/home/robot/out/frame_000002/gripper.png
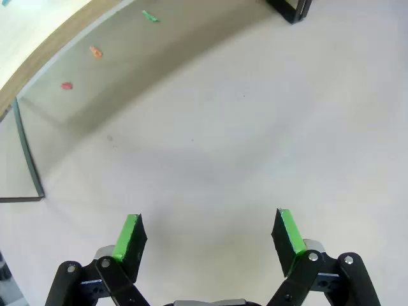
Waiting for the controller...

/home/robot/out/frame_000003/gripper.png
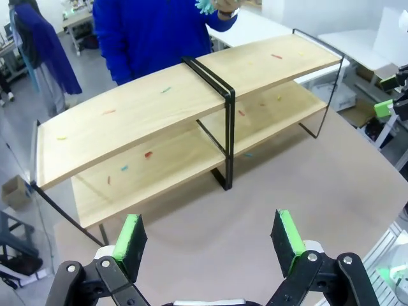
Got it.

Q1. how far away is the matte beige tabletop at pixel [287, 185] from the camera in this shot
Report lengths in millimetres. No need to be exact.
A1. 699 mm

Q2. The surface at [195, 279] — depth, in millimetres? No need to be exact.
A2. 547 mm

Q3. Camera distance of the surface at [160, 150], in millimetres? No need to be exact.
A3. 615 mm

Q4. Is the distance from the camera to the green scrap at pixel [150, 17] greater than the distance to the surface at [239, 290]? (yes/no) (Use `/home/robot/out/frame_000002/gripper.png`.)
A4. Yes

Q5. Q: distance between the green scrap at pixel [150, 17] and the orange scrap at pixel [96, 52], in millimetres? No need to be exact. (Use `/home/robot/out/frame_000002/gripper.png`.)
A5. 86 mm

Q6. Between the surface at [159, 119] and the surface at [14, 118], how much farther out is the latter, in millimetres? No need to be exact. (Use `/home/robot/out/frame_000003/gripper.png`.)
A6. 1948 mm

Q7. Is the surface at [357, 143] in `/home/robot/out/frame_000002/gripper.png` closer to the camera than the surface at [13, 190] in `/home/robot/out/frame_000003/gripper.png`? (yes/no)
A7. Yes

